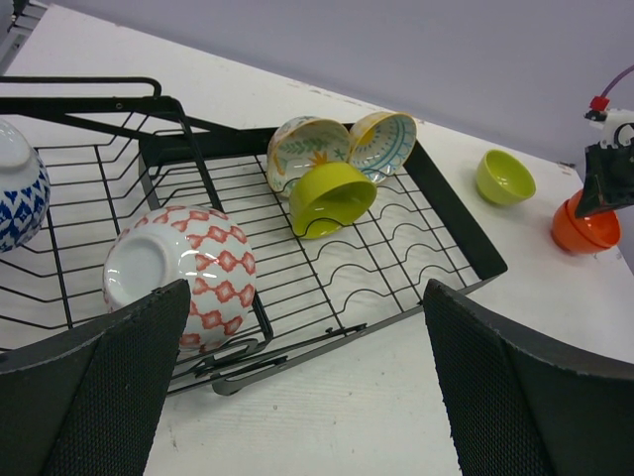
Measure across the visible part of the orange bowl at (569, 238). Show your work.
True size ≈ 8.8 cm
Edges: (555, 214), (589, 253)
Size in the image = √((589 - 555)² + (253 - 214)²) = 52 px
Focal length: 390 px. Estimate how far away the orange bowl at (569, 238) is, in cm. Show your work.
Distance = focal length · true size / size in the image = 390 · 8.8 / 52 = 66.0 cm
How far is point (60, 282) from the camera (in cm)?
35.2
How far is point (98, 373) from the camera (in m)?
0.094
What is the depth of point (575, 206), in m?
0.683
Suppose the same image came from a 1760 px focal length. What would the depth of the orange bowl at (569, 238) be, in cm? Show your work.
Distance = focal length · true size / size in the image = 1760 · 8.8 / 52 = 297.8 cm
